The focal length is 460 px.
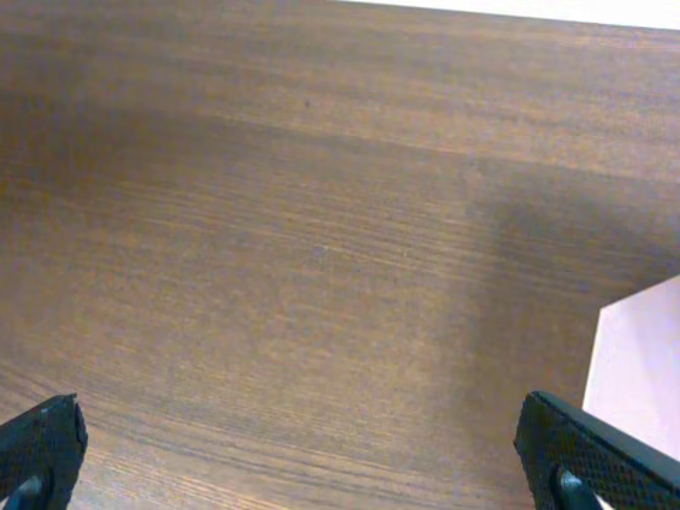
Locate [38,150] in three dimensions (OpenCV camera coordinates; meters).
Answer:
(-0.273, -0.094, 0.395)

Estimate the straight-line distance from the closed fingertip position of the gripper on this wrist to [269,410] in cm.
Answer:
23.5

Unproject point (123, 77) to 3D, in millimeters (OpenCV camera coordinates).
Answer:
(-204, -168, 418)

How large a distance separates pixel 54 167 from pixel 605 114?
1.531 feet

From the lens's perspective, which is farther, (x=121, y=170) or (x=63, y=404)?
(x=121, y=170)

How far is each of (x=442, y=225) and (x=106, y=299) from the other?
0.266m

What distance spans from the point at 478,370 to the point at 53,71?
465 mm

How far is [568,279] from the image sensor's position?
0.339 meters

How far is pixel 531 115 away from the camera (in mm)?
386

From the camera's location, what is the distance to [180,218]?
0.366m

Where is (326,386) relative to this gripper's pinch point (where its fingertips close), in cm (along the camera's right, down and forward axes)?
(-0.1, 5.7, 22.4)

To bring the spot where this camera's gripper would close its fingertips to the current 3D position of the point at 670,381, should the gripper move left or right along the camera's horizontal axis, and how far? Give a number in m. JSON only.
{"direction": "right", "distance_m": 0.166}

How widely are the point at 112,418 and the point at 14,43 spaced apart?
393mm

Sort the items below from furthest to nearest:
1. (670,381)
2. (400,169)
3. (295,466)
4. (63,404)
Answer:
(400,169) > (295,466) > (670,381) > (63,404)

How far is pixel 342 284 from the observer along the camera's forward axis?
1.126 feet

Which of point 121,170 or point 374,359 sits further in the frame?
point 121,170

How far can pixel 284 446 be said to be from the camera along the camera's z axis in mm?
307

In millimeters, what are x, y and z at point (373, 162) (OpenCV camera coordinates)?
(26, -75, 376)

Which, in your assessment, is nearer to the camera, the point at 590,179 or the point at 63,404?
the point at 63,404

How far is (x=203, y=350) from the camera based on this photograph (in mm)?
330

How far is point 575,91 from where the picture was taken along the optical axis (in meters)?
0.392

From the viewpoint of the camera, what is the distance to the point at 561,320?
0.329 metres

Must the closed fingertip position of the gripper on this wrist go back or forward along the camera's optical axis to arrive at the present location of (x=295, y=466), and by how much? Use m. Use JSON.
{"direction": "forward", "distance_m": 0.207}

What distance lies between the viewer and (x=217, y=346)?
330 mm

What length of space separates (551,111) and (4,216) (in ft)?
1.538

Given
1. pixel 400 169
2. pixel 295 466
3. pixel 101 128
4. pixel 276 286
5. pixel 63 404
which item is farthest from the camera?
pixel 101 128

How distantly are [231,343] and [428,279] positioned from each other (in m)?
0.151
